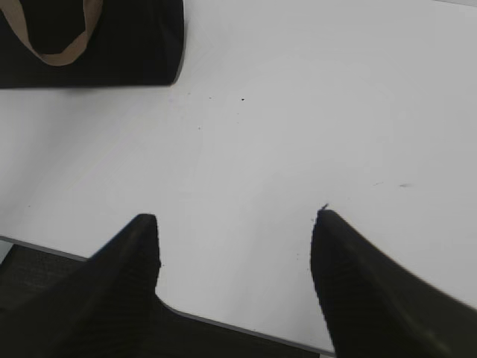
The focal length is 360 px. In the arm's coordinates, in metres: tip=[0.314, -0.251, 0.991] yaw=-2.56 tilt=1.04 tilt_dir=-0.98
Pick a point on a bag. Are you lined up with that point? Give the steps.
Bag: at (104, 45)
Where the gripper would land if lowered vertically: (235, 351)
Gap right in the picture ≈ -0.155 m
Gap up in the picture ≈ 0.328 m
Picture right, in the arm's axes = (cos(yaw), sin(yaw)) = (cos(-2.56), sin(-2.56)) = (-0.836, -0.549)
Picture up, in the arm's axes = (-sin(yaw), cos(yaw)) = (0.549, -0.836)
Move = gap right × picture right + gap up × picture up = -0.155 × (-0.836, -0.549) + 0.328 × (0.549, -0.836) = (0.310, -0.189) m
Goal = tip + move = (0.314, -0.251) + (0.310, -0.189) = (0.624, -0.440) m
Length of the move = √(0.310² + (-0.189)²) = 0.363 m
Lined up (within 0.02 m)? 0.363 ≥ 0.02, so no
